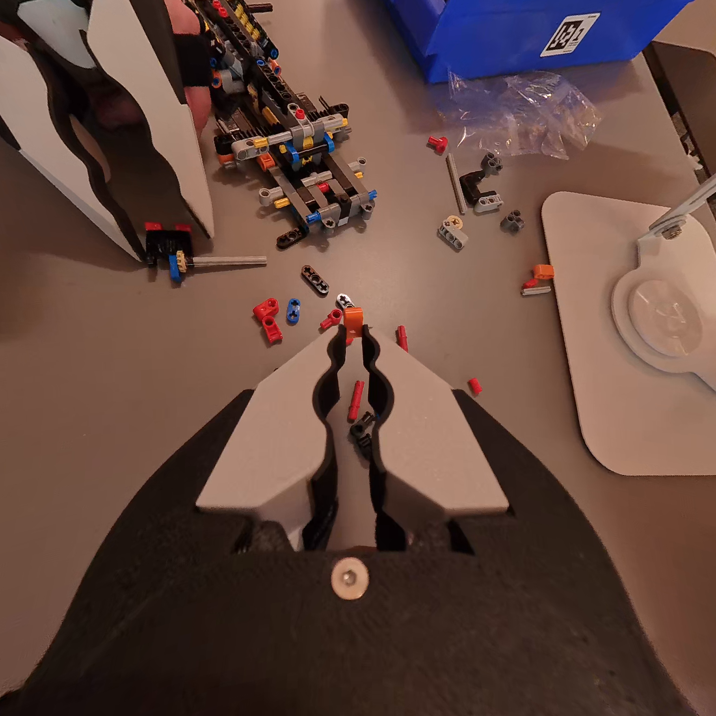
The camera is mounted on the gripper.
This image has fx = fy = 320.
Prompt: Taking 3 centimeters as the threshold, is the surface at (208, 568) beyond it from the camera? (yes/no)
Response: Yes

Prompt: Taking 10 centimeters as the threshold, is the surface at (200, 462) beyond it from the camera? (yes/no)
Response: No

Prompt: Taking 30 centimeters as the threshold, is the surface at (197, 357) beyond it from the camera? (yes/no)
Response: No

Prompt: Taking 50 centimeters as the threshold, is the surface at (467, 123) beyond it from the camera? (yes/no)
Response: No

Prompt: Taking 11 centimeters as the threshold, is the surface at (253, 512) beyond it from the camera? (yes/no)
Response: No

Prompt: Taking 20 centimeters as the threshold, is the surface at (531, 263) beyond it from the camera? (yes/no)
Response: Yes

